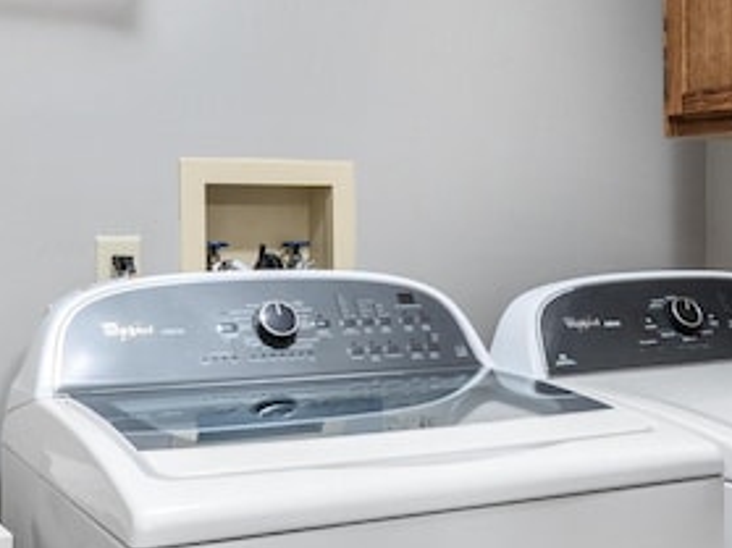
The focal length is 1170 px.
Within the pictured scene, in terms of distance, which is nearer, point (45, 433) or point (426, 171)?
point (45, 433)

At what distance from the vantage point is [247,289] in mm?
1626

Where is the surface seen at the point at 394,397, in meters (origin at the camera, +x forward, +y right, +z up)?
(1.46, 0.04, -0.15)

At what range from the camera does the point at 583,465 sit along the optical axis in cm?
116

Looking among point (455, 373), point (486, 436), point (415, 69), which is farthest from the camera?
point (415, 69)

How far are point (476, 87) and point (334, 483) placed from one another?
1.12m

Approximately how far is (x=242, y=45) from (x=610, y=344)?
744mm

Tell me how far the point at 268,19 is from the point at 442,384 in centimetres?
68

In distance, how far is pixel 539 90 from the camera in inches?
83.1

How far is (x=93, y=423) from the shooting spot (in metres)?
1.28

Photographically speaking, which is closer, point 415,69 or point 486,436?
point 486,436

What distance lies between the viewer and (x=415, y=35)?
6.53 ft

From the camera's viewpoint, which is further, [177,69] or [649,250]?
[649,250]

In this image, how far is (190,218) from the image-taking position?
181 centimetres

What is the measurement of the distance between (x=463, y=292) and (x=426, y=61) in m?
0.41

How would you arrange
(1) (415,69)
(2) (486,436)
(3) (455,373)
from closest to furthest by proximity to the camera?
(2) (486,436) < (3) (455,373) < (1) (415,69)

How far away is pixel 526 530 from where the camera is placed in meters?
1.14

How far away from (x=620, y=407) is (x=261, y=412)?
0.43 meters

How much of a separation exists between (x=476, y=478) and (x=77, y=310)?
639 mm

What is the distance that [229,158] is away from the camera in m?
1.84

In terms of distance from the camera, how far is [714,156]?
89.8 inches

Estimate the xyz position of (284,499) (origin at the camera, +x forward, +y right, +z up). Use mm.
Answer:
(1050, -70, -199)

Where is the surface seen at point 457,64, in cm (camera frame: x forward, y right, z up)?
(203, 16, 37)
